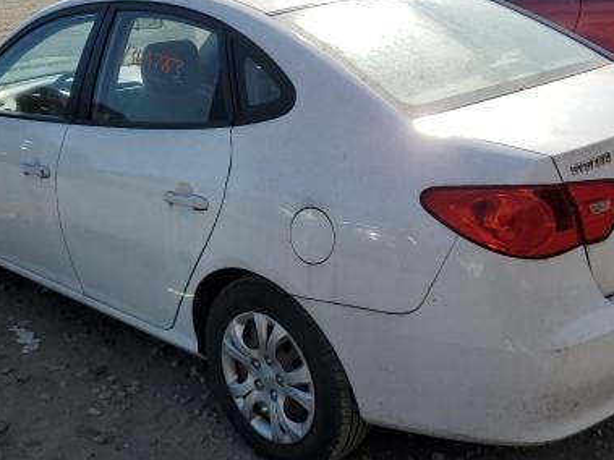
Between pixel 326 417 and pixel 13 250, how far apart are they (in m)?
2.04

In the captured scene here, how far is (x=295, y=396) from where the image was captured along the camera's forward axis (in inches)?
110

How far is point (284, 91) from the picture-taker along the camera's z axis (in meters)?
2.70

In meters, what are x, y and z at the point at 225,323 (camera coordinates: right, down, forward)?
(-0.28, 0.32, 2.92)

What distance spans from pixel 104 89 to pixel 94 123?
14cm

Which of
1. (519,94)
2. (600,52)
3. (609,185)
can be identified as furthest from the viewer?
(600,52)

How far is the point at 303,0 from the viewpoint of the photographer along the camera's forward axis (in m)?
3.09

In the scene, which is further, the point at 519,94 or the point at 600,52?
the point at 600,52

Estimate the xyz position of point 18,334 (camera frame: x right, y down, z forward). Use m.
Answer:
(-1.39, 0.50, 4.05)

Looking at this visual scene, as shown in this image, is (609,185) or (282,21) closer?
(609,185)

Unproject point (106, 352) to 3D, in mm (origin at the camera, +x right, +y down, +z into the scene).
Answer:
(-913, 555, 3834)

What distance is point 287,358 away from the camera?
2.79 m

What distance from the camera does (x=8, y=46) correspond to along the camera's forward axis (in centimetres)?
398

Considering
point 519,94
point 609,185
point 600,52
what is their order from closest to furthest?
point 609,185 < point 519,94 < point 600,52

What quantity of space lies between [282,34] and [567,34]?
1363 millimetres

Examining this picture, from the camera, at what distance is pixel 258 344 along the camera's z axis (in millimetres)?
2852

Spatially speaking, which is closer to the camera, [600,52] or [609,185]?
[609,185]

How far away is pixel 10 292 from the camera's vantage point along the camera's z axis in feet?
14.9

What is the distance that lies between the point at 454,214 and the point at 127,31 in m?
1.75

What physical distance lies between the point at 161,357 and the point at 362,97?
1.77m

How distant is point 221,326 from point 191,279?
20 centimetres

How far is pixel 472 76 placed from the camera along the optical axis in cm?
286

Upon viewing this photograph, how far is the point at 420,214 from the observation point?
231 cm
